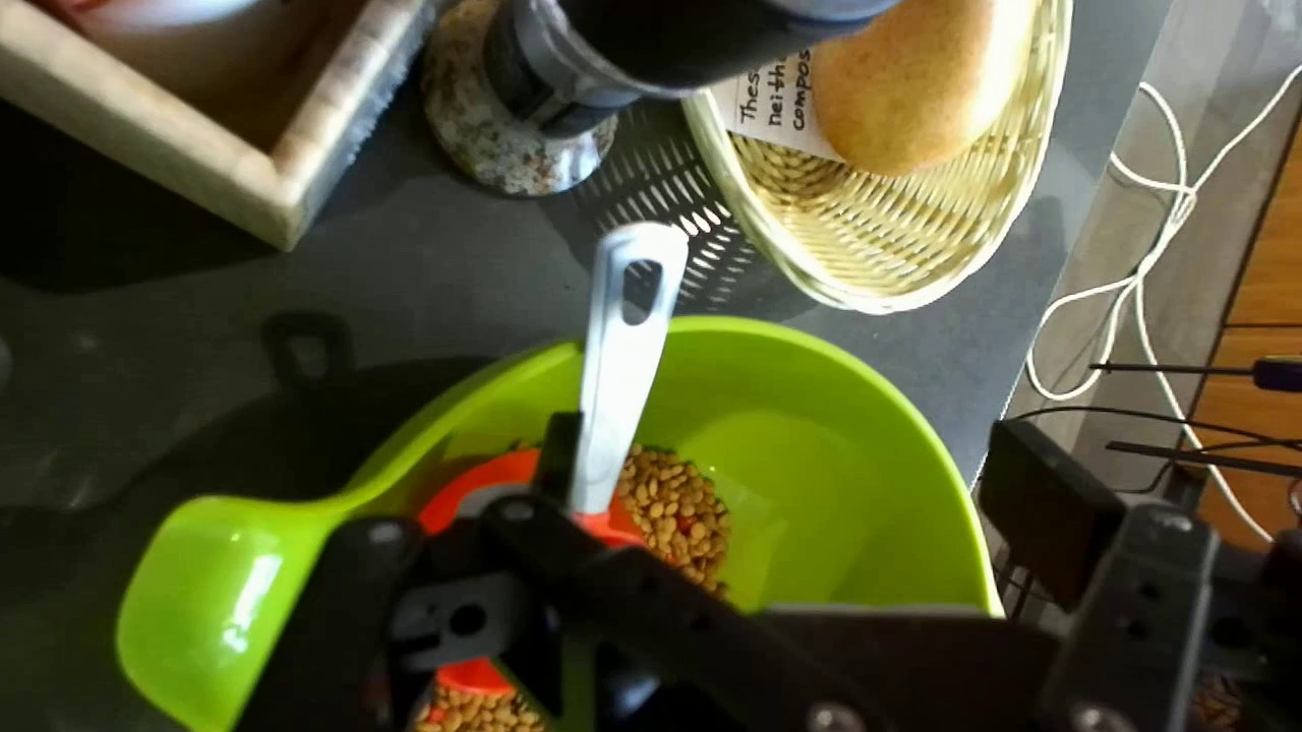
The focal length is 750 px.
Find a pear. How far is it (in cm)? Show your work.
Location: (914, 101)
Edge pixels: (812, 88), (1016, 88)
Apparent span = 1016 - 812 = 204 px
Actual span ≈ 6.2 cm
Distance = focal length * actual span / apparent span = 750 * 6.2 / 204 = 22.8 cm
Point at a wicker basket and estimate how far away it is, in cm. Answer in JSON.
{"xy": [885, 303], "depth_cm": 23.5}
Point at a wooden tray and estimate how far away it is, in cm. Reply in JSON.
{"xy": [203, 154], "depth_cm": 12.3}
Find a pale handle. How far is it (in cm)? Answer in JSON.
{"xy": [631, 355], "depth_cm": 15.0}
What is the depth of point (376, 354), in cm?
21.8
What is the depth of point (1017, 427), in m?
0.150
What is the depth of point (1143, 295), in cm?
177.0
